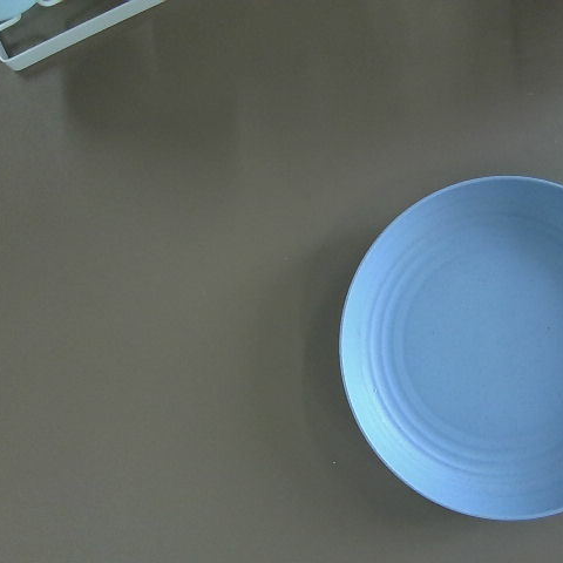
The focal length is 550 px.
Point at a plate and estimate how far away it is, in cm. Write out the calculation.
Location: (508, 340)
Endpoints: (507, 176), (507, 519)
Size in pixels = 519 - 176 = 343 px
True size ≈ 23.0 cm
Depth = focal length × true size / size in pixels = 550 × 23.0 / 343 = 36.9 cm
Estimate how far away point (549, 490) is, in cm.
37.1
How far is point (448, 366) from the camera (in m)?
0.386
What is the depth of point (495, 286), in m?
0.390
